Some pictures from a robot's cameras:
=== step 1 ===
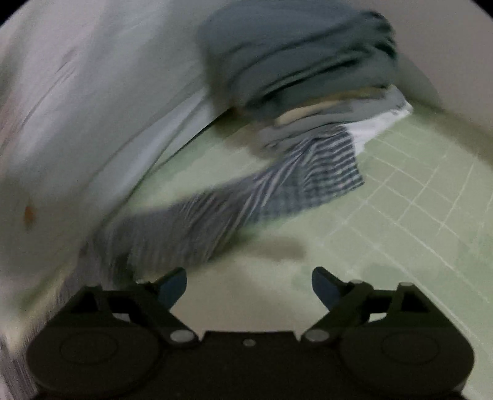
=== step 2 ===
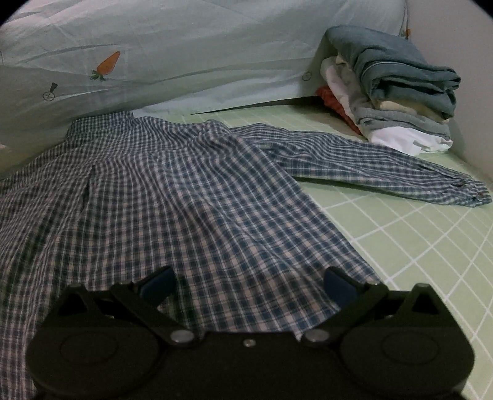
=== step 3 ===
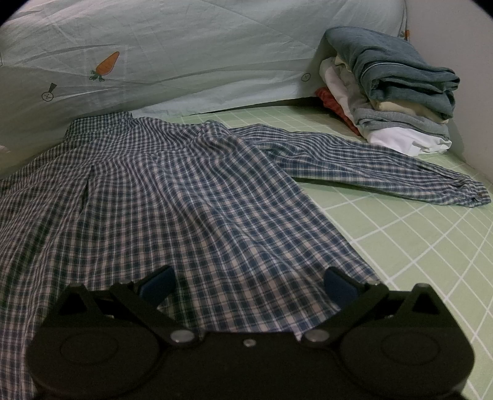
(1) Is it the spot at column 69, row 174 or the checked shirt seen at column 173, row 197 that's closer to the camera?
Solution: The checked shirt seen at column 173, row 197, it seems.
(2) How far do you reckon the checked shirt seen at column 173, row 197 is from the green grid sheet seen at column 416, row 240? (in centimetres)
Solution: Around 24.4 cm.
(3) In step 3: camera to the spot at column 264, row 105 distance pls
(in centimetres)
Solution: The spot at column 264, row 105 sits about 52.6 cm away.
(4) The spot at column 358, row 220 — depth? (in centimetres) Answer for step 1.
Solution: Estimated at 22.2 cm.
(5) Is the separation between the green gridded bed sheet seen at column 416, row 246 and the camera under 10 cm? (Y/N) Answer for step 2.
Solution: N
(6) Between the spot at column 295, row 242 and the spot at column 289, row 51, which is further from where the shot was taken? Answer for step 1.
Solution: I think the spot at column 295, row 242.
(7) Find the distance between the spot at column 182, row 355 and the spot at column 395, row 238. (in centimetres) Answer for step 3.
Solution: It comes to 20.8 cm.
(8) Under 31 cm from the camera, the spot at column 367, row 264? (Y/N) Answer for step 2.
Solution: Y
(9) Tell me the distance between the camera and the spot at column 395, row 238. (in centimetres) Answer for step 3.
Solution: I'd say 18.6 cm.
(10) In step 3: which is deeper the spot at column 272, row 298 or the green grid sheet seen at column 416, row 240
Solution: It's the green grid sheet seen at column 416, row 240.
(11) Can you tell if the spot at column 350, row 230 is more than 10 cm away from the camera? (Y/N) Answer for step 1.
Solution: Y
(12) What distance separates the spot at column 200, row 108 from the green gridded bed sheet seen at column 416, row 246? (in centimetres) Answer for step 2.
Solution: 46.5 cm
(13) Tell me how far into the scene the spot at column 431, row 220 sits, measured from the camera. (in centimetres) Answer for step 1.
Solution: It's 18.6 cm away.
